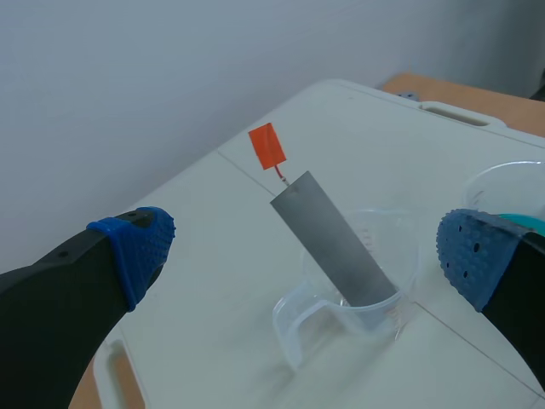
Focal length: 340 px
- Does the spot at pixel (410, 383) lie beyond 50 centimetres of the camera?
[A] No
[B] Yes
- A
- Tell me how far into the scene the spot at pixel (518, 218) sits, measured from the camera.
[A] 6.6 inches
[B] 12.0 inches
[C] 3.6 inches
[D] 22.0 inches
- B
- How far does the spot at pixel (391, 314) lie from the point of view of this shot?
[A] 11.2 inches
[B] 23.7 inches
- A
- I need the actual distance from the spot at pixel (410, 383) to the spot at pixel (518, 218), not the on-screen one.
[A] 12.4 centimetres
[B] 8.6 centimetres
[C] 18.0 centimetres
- C
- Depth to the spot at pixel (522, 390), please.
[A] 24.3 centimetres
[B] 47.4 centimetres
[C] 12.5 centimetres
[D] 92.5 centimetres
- A
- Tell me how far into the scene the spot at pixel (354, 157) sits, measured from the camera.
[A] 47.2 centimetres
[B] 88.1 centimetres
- A
